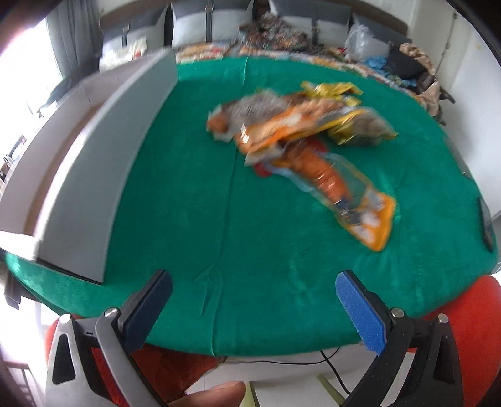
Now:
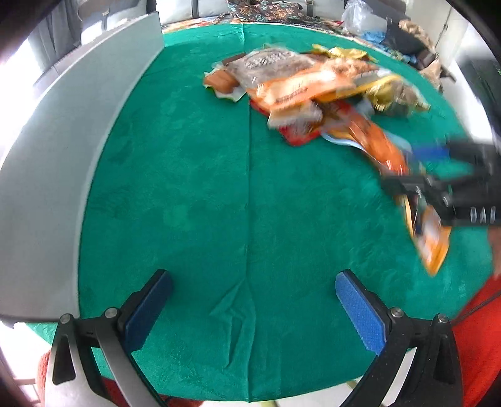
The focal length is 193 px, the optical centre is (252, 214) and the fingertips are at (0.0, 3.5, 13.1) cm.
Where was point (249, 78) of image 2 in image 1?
[237, 123]
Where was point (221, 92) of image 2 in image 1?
[218, 132]
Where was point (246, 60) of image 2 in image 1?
[238, 106]
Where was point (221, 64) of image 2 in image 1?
[221, 107]
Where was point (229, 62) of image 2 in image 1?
[226, 107]
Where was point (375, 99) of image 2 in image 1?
[338, 134]
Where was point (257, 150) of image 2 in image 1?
[236, 178]
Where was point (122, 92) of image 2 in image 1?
[145, 124]
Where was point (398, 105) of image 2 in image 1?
[362, 137]
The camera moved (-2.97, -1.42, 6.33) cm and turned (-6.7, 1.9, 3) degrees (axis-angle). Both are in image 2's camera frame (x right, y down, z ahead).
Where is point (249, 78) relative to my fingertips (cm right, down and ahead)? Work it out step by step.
Same point in image 1: (237, 123)
Lens distortion: too large to triangulate
Estimated depth ≈ 13.7 cm
Right of the camera ≈ -0.3 cm
Down from the camera ≈ -11.8 cm
Offset = (right, down, depth) - fingertips = (-0.3, -11.8, 13.7) - (0.0, 3.5, 13.1) = (-0.3, -15.3, 0.6) cm
Is that point where the fingertips would close? no
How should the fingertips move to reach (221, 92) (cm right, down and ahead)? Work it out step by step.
Same point in image 1: (218, 132)
Lens distortion: noticeable, but triangulation still works here
Corrected for the turn = (218, 132) rotated by (6.7, -1.9, -3) degrees = (204, 105)
Shift in x = 204 - 221 = -17 px
Pixels from centre = 204 - 252 = -48 px
Depth = (focal length × move right - pixels from centre × move ahead) / shift = (193 × (-2.97) - (-48) × 6.33) / (-17) = (-573.21 - (-303.84)) / (-17) = -269.37 / (-17) = 15.8 cm
Right of the camera ≈ -3.0 cm
Down from the camera ≈ -11.9 cm
Offset = (right, down, depth) - fingertips = (-3.0, -11.9, 15.8) - (0.0, 3.5, 13.1) = (-3.0, -15.4, 2.7) cm
Is that point where the fingertips would close? no
